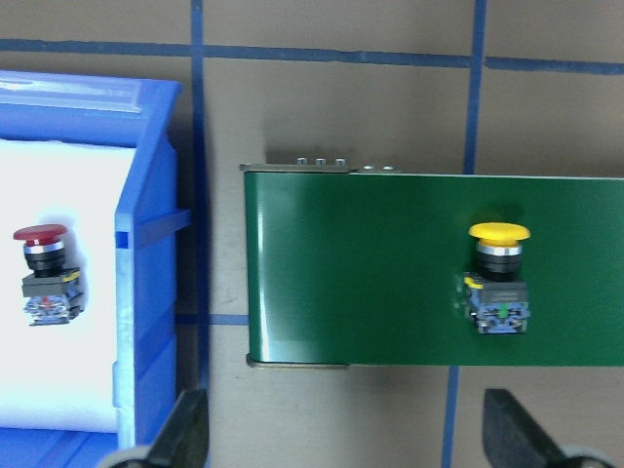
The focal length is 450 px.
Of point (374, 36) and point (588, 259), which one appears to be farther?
point (374, 36)

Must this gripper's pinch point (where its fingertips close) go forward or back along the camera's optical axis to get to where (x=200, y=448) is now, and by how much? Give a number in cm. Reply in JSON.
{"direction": "back", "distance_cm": 2.5}

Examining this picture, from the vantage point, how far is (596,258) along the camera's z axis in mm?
346

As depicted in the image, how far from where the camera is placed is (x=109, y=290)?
15.29 inches

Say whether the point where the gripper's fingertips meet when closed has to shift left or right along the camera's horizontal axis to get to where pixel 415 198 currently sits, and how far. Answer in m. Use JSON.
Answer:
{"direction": "right", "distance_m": 0.063}

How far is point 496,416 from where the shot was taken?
13.4 cm

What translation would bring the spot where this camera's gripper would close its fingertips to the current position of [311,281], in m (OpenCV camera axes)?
(-0.015, -0.023, 0.187)

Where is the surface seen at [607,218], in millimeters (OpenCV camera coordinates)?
(221, -13, 340)

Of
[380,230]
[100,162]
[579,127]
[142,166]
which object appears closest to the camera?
[142,166]

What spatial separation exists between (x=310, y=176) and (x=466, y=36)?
0.623ft

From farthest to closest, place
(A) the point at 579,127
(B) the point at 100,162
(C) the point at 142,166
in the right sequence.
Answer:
(A) the point at 579,127 → (B) the point at 100,162 → (C) the point at 142,166

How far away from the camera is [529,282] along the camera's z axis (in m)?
0.349

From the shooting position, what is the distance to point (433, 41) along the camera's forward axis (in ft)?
1.264

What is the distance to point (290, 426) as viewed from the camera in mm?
445

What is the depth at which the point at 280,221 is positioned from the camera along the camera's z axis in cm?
34.0

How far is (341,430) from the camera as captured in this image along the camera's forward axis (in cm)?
44.6

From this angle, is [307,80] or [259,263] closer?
[259,263]

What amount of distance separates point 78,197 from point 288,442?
0.984 feet

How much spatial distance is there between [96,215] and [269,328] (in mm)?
174

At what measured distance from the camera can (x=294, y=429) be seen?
1.462ft

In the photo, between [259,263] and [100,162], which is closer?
[259,263]

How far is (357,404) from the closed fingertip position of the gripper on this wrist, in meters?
0.302

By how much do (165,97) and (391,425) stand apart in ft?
1.184

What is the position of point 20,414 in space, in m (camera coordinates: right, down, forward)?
(-0.263, 0.161, 0.403)

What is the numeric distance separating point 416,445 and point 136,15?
1.551 ft

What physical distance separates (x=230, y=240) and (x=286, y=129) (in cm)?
11.2

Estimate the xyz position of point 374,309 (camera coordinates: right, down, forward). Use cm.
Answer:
(4.7, 5.7, 35.1)
